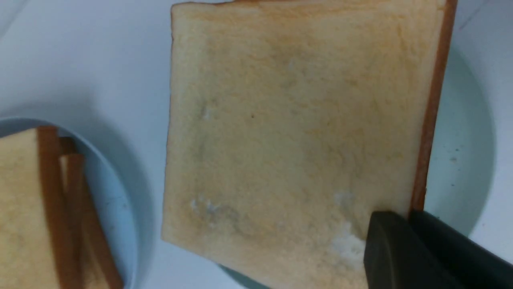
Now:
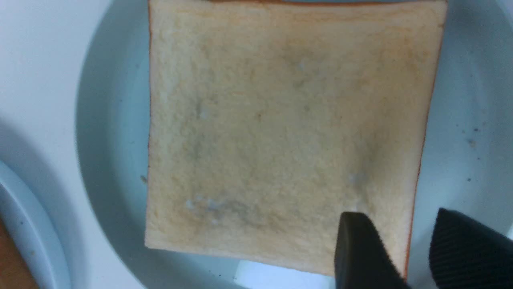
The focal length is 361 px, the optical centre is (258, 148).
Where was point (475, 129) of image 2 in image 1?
[456, 149]
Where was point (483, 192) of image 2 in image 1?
[461, 195]
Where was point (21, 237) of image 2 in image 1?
[104, 214]
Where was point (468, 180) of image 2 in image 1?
[452, 185]
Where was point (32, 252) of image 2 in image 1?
[111, 226]
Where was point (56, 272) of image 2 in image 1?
[128, 244]
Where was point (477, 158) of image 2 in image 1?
[458, 170]
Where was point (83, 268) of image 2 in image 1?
[148, 244]
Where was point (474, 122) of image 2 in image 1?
[455, 144]
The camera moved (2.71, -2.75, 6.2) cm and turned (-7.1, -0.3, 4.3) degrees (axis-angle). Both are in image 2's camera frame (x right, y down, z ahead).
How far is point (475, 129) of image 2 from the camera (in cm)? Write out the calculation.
Match in image 1: (456, 149)
Lens distortion: small
Without the rotation = (456, 149) rotated by (7.1, 0.3, -4.3) degrees = (458, 89)
Disparity in y = 89 - 129 = -40 px
Pixels from centre = 89 - 148 = -59 px
Depth = (focal length × move down - pixels from centre × move ahead) / disparity = (361 × (-2.75) - (-59) × 6.2) / (-40) = (-992.75 - (-365.8)) / (-40) = -626.95 / (-40) = 15.7 cm
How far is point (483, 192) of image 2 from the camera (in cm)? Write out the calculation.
Match in image 1: (461, 195)
Lens distortion: small
Without the rotation = (461, 195) rotated by (7.1, 0.3, -4.3) degrees = (464, 135)
Disparity in y = 135 - 192 = -57 px
Pixels from centre = 135 - 148 = -13 px
Depth = (focal length × move down - pixels from centre × move ahead) / disparity = (361 × (-2.75) - (-13) × 6.2) / (-57) = (-992.75 - (-80.6)) / (-57) = -912.15 / (-57) = 16.0 cm
